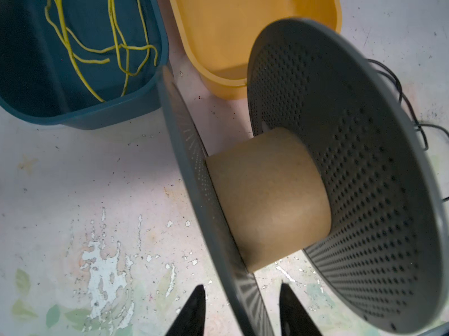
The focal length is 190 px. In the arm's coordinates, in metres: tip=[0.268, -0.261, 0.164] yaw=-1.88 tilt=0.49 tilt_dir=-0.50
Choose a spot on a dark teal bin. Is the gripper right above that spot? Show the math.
Dark teal bin: pixel (33, 83)
Spot straight below the gripper: (226, 226)
Gap right in the image ≈ -0.212 m
Gap up in the image ≈ 0.158 m
Image right, in the arm's axes = (cos(yaw), sin(yaw)) = (cos(-1.88), sin(-1.88)) = (-0.304, -0.953)
Image up, in the arm's axes = (-sin(yaw), cos(yaw)) = (0.953, -0.304)
Move = gap right × image right + gap up × image up = -0.212 × (-0.304, -0.953) + 0.158 × (0.953, -0.304) = (0.215, 0.154) m
New position = tip + move = (0.268, -0.261) + (0.215, 0.154) = (0.483, -0.107) m
Distance to move = √(0.215² + 0.154²) = 0.264 m
Lined up (within 0.02 m)? 0.264 ≥ 0.02, so no
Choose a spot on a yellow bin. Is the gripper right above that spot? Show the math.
Yellow bin: pixel (220, 26)
Spot straight below the gripper: (226, 226)
Gap right in the image ≈ -0.008 m
Gap up in the image ≈ 0.245 m
Image right, in the arm's axes = (cos(yaw), sin(yaw)) = (cos(-1.88), sin(-1.88)) = (-0.304, -0.953)
Image up, in the arm's axes = (-sin(yaw), cos(yaw)) = (0.953, -0.304)
Move = gap right × image right + gap up × image up = -0.008 × (-0.304, -0.953) + 0.245 × (0.953, -0.304) = (0.236, -0.067) m
New position = tip + move = (0.268, -0.261) + (0.236, -0.067) = (0.504, -0.328) m
Distance to move = √(0.236² + (-0.067)²) = 0.245 m
Lined up (within 0.02 m)? 0.245 ≥ 0.02, so no
